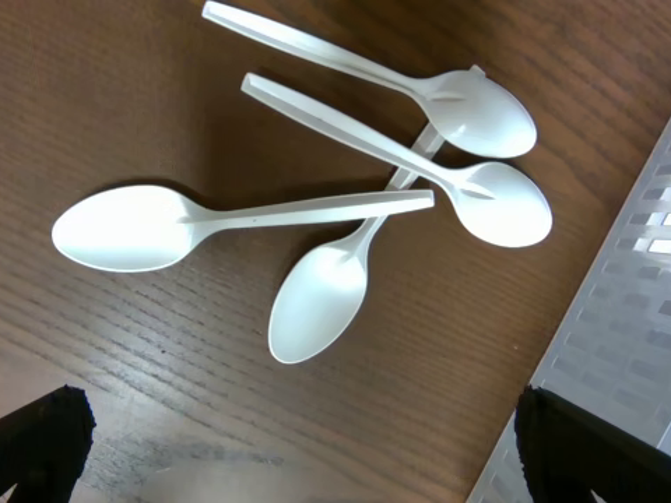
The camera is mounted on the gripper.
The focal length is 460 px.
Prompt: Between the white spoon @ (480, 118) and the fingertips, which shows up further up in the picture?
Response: The white spoon @ (480, 118)

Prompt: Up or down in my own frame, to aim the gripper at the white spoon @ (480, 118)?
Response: Up

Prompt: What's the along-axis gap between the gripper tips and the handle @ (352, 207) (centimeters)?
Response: 12.5 cm

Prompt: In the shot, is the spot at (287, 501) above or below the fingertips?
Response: Below

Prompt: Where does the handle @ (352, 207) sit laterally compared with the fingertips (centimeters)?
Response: Right by 2.6 cm

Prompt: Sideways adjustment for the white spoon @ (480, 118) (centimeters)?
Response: Right by 8.6 cm

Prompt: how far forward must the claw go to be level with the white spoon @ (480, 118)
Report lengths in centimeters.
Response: 14.8 cm

